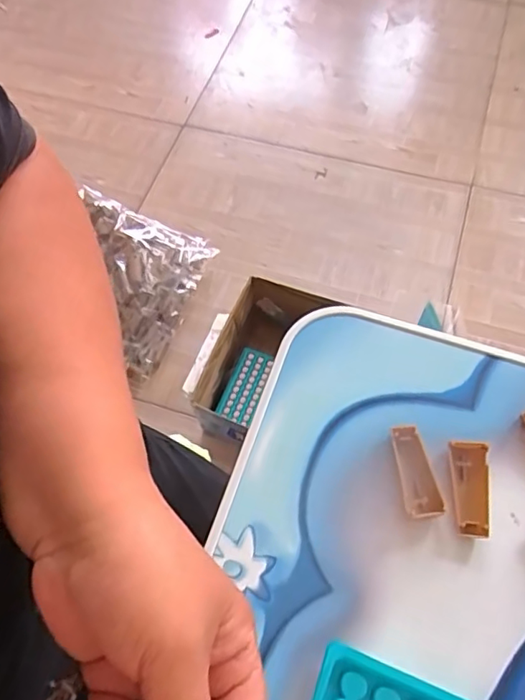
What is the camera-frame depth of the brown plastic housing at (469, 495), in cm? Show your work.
Edge pixels: (468, 441), (471, 537)
Actual size parallel to the image plane ~ 5.2 cm
Apparent size = sqrt((471 - 468)**2 + (537 - 441)**2) = 96 px
Focal length ~ 550 px
Distance = focal length * actual size / apparent size = 550 * 5.2 / 96 = 29.8 cm
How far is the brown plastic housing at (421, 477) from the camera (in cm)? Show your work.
Edge pixels: (408, 425), (426, 517)
Actual size parallel to the image plane ~ 5.1 cm
Apparent size = sqrt((426 - 408)**2 + (517 - 425)**2) = 94 px
Distance = focal length * actual size / apparent size = 550 * 5.1 / 94 = 29.8 cm
